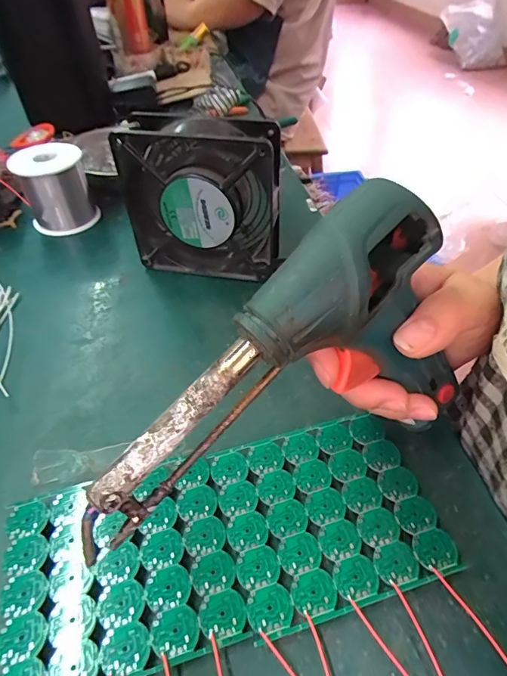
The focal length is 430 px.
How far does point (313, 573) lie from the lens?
203 mm

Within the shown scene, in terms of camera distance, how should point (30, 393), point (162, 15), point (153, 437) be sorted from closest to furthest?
point (153, 437) → point (30, 393) → point (162, 15)

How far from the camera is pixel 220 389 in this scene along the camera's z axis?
160 millimetres

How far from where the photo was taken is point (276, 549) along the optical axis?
0.21 meters

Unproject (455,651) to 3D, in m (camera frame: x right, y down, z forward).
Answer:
(0.090, 0.140, 0.188)

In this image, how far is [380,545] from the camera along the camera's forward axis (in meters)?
0.21

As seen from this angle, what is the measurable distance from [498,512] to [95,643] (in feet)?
0.69

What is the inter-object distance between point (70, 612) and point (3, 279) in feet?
0.96

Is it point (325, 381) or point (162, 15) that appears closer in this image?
point (325, 381)

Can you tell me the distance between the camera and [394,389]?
8.25 inches

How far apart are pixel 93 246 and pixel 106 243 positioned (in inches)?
0.56

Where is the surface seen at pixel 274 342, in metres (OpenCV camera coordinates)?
(0.008, 0.002, 0.157)

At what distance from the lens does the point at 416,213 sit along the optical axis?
0.16 metres

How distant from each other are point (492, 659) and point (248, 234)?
0.33 meters

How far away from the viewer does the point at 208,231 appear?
347 millimetres

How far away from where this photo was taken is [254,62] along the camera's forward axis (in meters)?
1.10

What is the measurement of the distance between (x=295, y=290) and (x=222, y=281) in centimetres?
22.8

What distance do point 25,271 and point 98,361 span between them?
0.15 metres

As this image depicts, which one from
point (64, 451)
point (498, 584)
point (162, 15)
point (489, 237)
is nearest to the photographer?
point (498, 584)

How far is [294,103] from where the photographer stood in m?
1.27

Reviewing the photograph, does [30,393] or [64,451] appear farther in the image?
[30,393]

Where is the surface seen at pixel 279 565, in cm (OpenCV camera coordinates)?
(1.3, 11.1, 20.6)

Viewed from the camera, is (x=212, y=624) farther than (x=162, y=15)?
No
